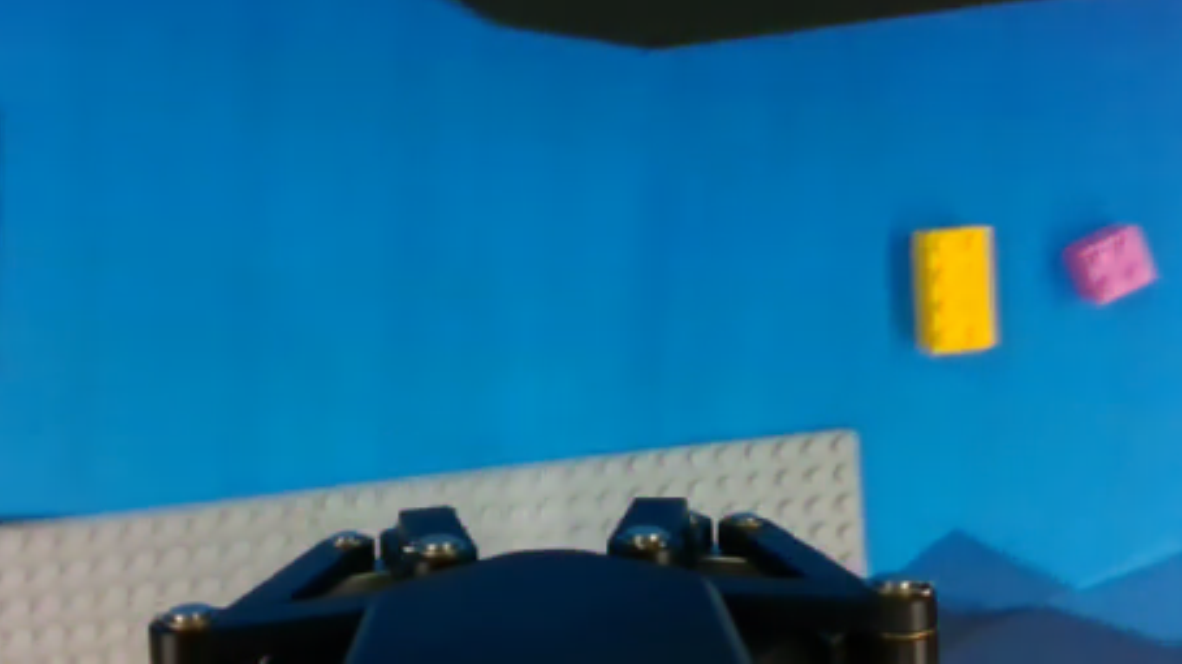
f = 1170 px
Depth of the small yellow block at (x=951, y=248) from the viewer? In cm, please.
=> 31.1 cm
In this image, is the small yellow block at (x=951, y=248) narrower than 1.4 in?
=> yep
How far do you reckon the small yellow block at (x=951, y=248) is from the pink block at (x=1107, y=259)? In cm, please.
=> 4.3 cm
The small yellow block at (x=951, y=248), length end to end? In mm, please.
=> 33 mm
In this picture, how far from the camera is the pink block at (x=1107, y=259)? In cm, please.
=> 31.6 cm
